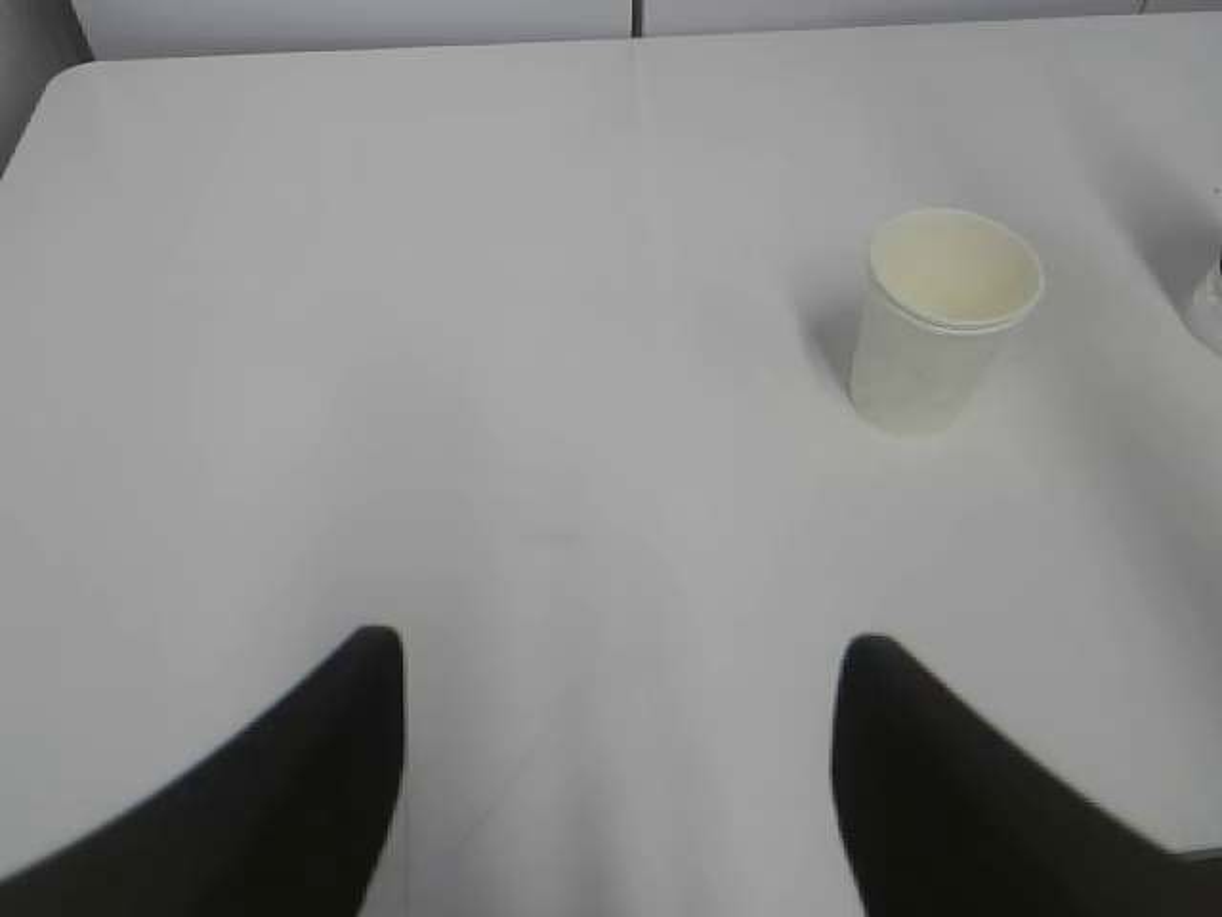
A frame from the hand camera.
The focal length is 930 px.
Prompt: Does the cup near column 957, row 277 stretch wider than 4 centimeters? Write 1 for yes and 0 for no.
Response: 1

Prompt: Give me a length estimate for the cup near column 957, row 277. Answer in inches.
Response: ~4.0 inches.

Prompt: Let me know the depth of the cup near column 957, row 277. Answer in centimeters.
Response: ~42.1 centimeters.

